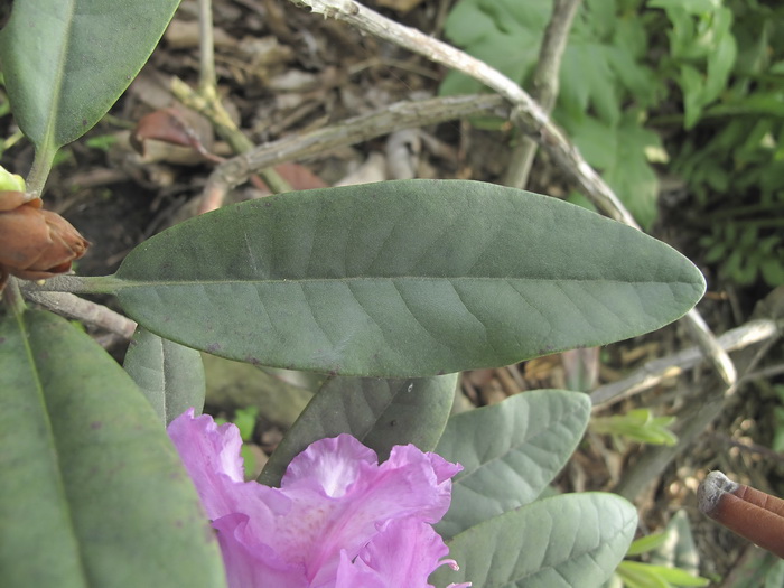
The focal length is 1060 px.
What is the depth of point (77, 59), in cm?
20.8
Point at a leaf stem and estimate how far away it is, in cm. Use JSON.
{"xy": [76, 285], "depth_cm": 20.3}
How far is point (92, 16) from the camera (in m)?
0.209
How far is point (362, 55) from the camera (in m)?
0.449
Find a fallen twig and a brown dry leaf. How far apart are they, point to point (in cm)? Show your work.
Fallen twig: at (680, 362), depth ≈ 35.9 cm
Brown dry leaf: at (169, 132), depth ≈ 32.7 cm
Offset across the image ≈ 18.1 cm
Depth offset = 35.9 - 32.7 = 3.2 cm
Total distance = √(offset across the image² + depth offset²) = √(18.1² + 3.2²) = 18.4 cm
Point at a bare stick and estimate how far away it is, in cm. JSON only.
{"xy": [351, 134], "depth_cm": 29.9}
